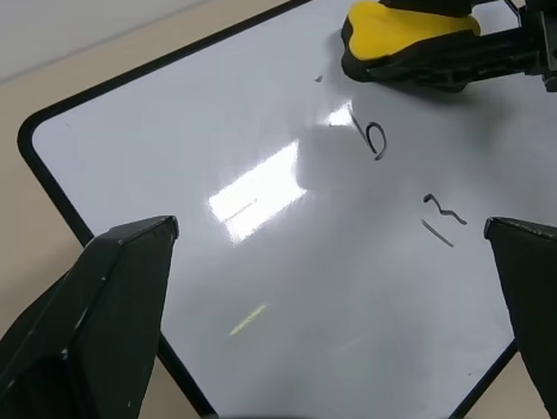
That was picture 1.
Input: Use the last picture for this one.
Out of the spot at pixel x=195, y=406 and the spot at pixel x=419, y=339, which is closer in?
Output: It's the spot at pixel x=195, y=406.
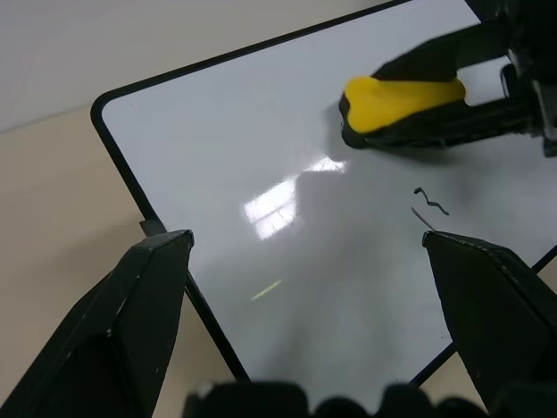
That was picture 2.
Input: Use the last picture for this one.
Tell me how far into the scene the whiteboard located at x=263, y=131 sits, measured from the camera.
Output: Somewhere near 18.3 cm.
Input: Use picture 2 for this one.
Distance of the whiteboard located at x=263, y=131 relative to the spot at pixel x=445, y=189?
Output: Looks like 11.0 cm.
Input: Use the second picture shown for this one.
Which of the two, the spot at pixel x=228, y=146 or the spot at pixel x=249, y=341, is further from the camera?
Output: The spot at pixel x=228, y=146 is the more distant one.
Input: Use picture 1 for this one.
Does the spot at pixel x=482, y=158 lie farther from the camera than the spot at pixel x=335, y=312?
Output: Yes
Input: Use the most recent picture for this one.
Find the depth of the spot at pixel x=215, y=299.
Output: 15.3 cm, roughly.
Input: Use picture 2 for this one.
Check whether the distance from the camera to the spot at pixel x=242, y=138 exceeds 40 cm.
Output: No
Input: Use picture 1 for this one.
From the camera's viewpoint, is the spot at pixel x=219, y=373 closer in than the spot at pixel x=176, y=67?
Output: Yes
